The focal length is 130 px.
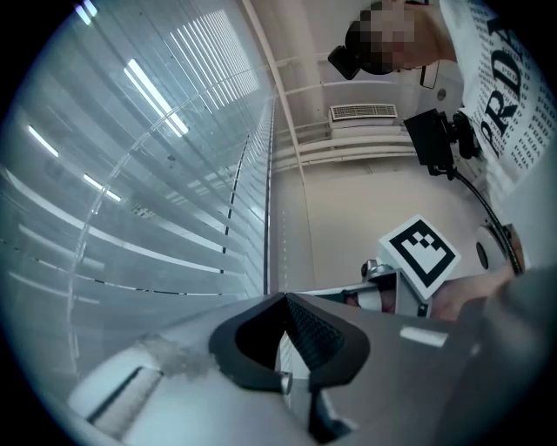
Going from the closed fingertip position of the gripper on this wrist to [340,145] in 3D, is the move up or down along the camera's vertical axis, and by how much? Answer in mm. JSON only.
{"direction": "up", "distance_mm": 1041}

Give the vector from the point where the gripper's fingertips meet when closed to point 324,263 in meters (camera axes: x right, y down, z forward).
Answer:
(0.458, 0.380, 1.214)

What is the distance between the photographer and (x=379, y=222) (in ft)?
4.369

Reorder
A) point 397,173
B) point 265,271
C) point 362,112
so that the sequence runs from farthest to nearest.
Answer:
point 397,173
point 362,112
point 265,271

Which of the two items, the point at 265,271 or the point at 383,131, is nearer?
the point at 265,271

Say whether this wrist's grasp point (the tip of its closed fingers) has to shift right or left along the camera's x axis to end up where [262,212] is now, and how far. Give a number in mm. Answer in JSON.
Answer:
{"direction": "left", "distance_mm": 34}

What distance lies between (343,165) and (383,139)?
69.0 cm

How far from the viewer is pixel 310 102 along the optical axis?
1325 millimetres

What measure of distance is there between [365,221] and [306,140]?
143.1 cm

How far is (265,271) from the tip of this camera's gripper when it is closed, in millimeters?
56

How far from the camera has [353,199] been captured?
1539mm

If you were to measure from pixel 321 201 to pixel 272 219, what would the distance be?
5.151ft

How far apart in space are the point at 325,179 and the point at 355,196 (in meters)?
0.482

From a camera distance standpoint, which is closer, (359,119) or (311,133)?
(359,119)

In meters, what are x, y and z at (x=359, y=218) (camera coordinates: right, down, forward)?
(0.934, -0.055, 1.425)

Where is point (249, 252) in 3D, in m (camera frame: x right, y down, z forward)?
(-0.041, 0.039, 0.170)

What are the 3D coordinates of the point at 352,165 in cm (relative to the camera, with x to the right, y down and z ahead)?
(112.6, -89.8, 179.4)

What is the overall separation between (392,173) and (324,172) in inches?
41.82

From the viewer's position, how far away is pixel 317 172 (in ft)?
6.218

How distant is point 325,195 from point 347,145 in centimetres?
76.2

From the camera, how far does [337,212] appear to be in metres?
1.532

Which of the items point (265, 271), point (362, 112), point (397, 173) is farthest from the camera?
point (397, 173)

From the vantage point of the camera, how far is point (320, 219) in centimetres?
154.2

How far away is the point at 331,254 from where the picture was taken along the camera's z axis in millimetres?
1343

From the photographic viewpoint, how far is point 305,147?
150.4cm

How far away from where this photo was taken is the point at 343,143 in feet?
4.625
